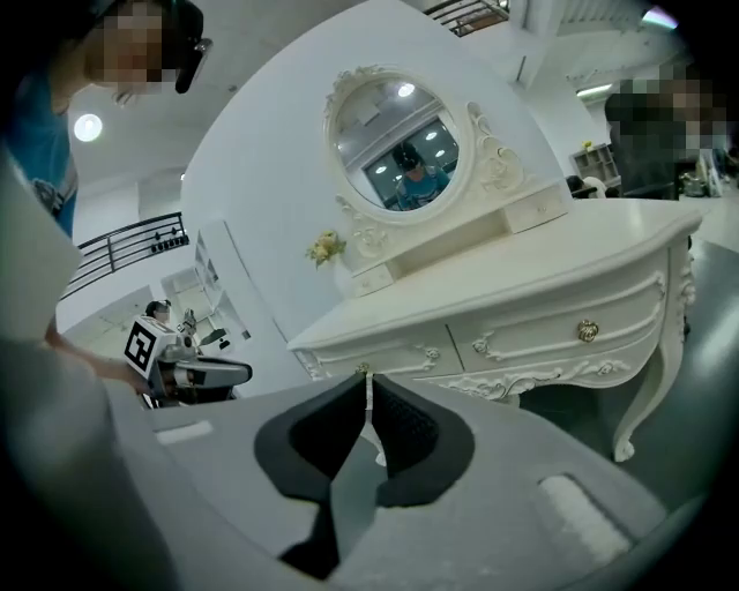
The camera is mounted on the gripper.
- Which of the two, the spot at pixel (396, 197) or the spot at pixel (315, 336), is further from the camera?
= spot at pixel (396, 197)
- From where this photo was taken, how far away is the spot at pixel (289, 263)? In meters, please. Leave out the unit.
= 1.005
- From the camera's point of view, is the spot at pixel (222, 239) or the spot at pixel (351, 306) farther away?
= spot at pixel (222, 239)
